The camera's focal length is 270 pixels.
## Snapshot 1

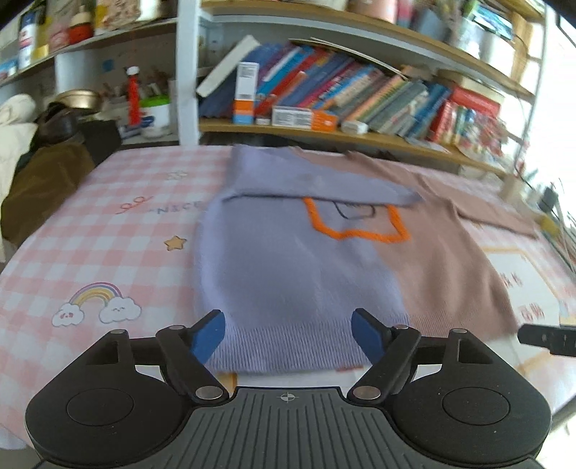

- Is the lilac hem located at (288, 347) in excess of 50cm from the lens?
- no
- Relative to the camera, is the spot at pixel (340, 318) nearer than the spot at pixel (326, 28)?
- yes
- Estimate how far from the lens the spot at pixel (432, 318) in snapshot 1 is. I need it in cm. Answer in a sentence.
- Relative to the camera, the spot at pixel (432, 318) in snapshot 1 sits at a depth of 22.5cm.
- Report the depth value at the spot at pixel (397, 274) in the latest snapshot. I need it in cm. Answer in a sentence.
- The spot at pixel (397, 274) in the latest snapshot has a depth from the camera of 26.7cm.
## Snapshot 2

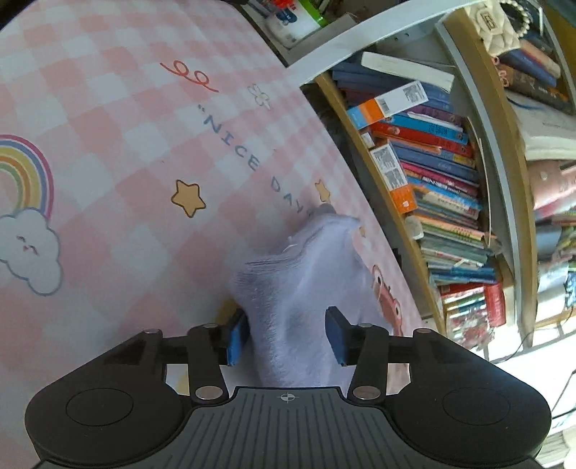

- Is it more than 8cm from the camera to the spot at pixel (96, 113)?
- yes
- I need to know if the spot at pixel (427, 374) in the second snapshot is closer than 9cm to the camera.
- yes
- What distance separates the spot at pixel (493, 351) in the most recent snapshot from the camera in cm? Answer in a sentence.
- The range from the camera to the spot at pixel (493, 351) in the most recent snapshot is 63.6cm.
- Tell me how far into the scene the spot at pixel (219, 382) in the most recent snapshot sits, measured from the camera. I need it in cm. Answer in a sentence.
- From where the picture was taken, the spot at pixel (219, 382) in the most recent snapshot is about 6.5cm away.
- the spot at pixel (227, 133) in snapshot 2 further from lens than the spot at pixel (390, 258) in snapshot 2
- no
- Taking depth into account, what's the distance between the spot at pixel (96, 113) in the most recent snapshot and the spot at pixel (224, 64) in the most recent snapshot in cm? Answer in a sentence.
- In the real scene, the spot at pixel (96, 113) in the most recent snapshot and the spot at pixel (224, 64) in the most recent snapshot are separated by 17.5cm, point to point.
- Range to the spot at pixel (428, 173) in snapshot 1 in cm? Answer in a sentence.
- Measured from the camera, the spot at pixel (428, 173) in snapshot 1 is 55.5cm away.
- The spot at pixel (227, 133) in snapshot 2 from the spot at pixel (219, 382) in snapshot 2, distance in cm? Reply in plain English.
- Straight-line distance, the spot at pixel (227, 133) in snapshot 2 to the spot at pixel (219, 382) in snapshot 2: 19.8cm.
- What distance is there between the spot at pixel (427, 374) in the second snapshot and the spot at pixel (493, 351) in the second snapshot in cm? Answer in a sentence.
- Going straight from the spot at pixel (427, 374) in the second snapshot to the spot at pixel (493, 351) in the second snapshot covers 89.6cm.
